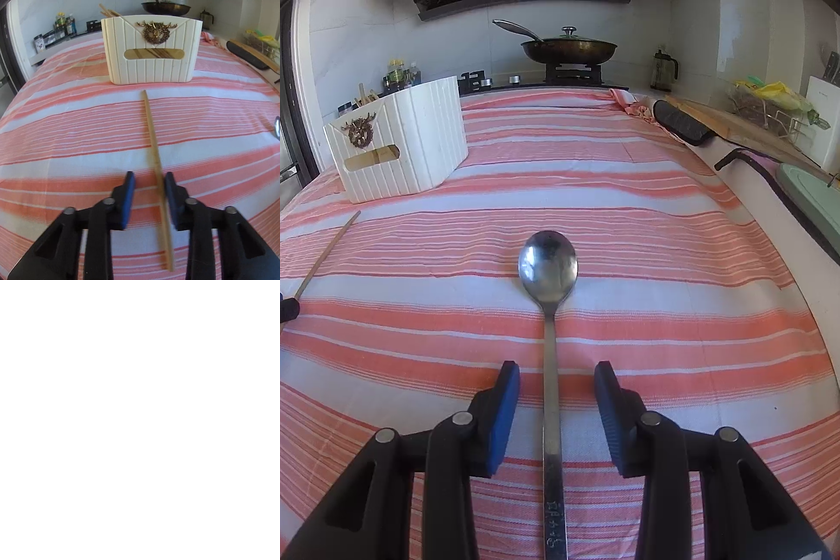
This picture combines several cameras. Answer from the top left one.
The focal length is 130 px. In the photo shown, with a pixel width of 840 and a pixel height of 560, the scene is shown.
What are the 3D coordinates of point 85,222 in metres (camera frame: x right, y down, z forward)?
(-0.035, 0.050, 0.065)

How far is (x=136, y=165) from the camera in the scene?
13.1cm

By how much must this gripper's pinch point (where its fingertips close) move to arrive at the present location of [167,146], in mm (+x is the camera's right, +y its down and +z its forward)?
(21, -30, 12)

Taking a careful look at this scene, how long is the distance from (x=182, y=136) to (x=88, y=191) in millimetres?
118

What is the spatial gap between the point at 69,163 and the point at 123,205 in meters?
0.093

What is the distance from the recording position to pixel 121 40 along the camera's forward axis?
0.504 feet

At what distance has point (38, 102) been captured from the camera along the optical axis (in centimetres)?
21.5

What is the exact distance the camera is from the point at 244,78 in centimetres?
24.7

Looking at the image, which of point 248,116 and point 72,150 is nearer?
point 72,150

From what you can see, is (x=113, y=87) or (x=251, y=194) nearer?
(x=251, y=194)

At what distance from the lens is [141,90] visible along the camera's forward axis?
0.205m

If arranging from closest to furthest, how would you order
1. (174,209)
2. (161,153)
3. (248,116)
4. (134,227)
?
(174,209) < (134,227) < (161,153) < (248,116)

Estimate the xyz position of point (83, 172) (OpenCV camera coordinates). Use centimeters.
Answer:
(-6.0, 3.4, 12.8)

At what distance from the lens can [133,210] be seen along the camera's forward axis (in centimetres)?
10.5

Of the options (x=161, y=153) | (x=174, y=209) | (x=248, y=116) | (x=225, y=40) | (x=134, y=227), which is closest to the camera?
(x=174, y=209)

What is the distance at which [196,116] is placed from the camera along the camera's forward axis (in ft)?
0.551

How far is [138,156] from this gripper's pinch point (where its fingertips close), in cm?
2.4

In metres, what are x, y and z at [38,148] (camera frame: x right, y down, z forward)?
(-0.144, 0.011, 0.149)

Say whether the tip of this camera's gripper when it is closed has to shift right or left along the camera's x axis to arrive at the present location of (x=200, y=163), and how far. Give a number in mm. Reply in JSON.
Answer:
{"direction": "right", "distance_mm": 55}

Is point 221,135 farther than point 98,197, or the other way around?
point 221,135

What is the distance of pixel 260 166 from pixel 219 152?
2.78 inches

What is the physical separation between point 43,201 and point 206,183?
0.174 meters

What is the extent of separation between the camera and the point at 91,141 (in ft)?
0.494

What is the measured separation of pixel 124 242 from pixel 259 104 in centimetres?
32.4

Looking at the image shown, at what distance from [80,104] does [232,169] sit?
0.759 ft

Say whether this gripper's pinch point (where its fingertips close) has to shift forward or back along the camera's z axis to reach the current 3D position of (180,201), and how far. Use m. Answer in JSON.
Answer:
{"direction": "back", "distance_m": 0.053}

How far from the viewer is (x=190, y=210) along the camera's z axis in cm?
6.7
